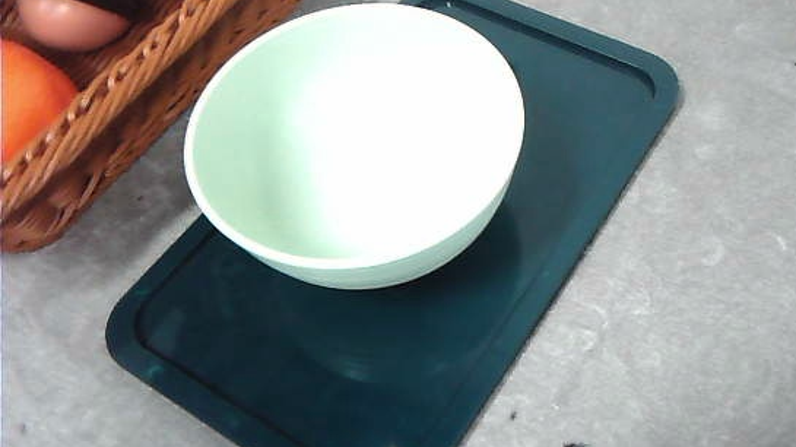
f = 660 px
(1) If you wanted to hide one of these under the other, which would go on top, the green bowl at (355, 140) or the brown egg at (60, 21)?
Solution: the green bowl
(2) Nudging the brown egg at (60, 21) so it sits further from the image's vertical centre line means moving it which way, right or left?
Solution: left
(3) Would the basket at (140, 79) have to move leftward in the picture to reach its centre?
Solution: no
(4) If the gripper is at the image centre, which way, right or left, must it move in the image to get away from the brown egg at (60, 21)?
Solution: right
